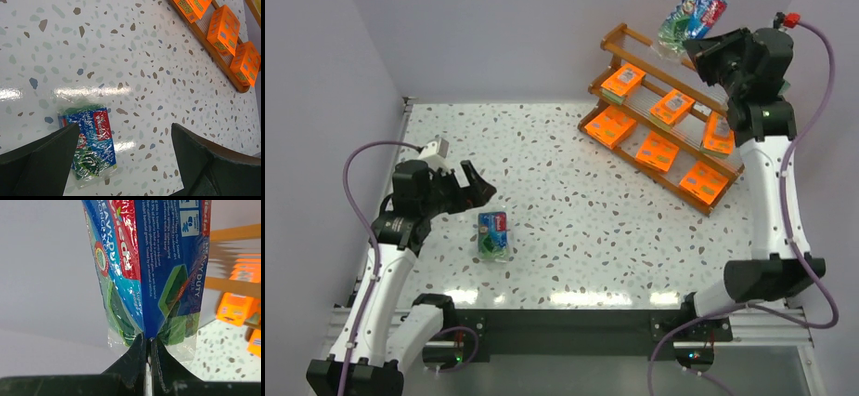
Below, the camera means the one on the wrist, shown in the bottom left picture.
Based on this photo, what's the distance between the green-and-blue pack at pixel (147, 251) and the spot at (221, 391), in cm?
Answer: 9.0 cm
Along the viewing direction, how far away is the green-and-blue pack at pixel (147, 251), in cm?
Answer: 11.1 cm
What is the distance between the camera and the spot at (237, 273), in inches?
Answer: 16.2 in
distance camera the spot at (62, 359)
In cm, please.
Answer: 91.8 cm
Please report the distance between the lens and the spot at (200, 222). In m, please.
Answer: 0.114 m
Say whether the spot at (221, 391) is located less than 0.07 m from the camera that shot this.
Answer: Yep
